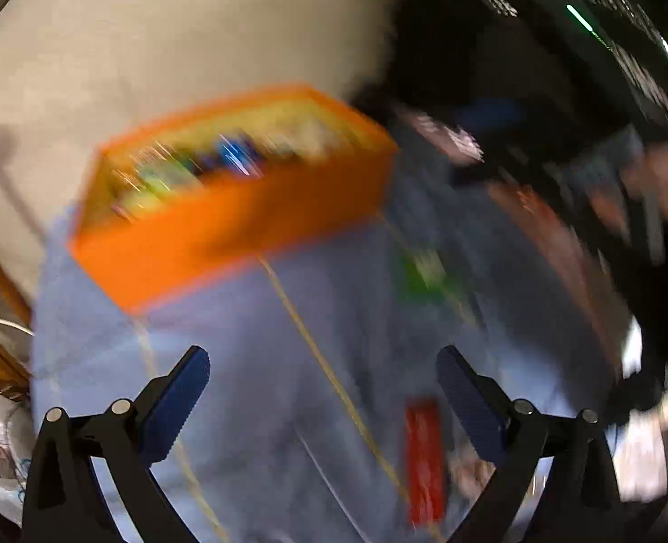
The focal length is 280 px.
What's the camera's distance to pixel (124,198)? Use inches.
11.0 in.

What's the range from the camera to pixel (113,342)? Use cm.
21.8 cm.

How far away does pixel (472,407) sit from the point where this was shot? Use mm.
71 mm.

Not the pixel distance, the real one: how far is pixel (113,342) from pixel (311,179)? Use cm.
27.1 cm.

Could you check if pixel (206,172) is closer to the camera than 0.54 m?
Yes.

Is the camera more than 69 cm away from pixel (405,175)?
No.

